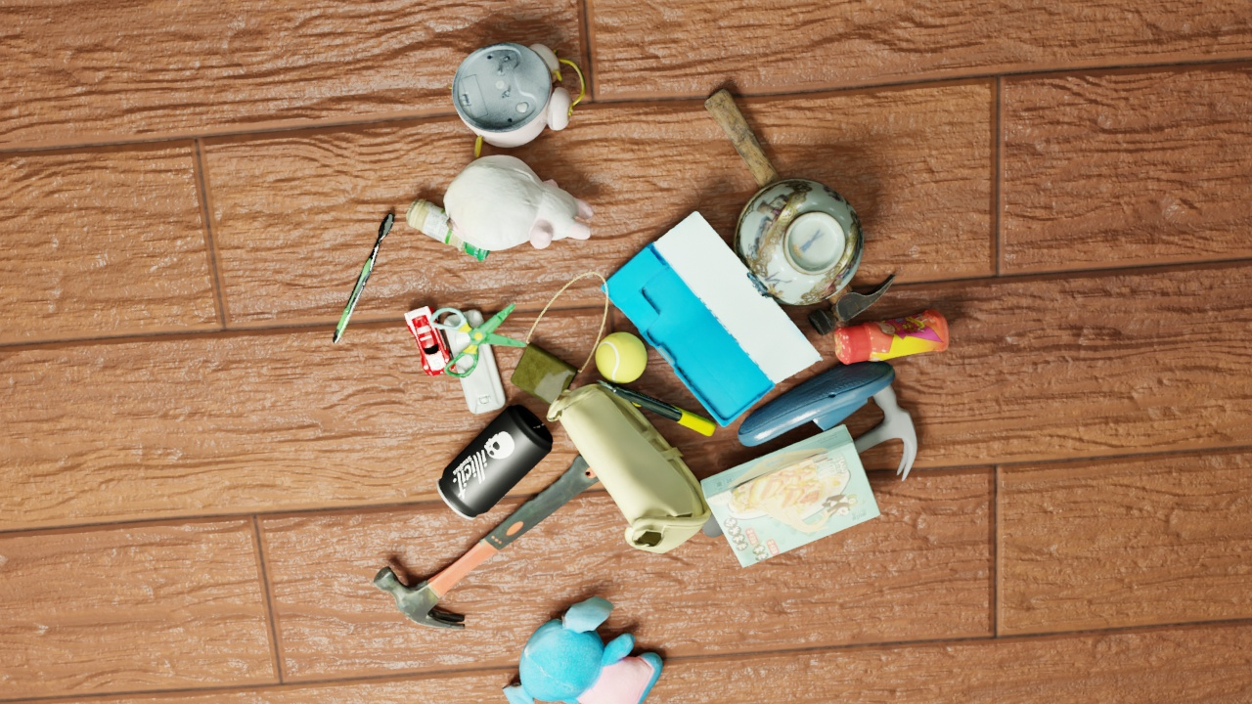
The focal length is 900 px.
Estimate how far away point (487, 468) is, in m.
1.117
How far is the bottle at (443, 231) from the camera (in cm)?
112.3
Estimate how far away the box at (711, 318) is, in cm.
113.1
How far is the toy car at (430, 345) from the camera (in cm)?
115.6
